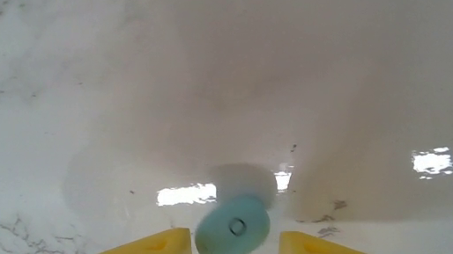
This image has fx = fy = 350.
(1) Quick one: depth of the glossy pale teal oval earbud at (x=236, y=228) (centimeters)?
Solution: ~9.6cm.
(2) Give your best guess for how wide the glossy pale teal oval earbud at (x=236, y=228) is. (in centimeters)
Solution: ~1.5cm.
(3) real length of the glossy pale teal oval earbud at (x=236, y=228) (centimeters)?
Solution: ~2.2cm.
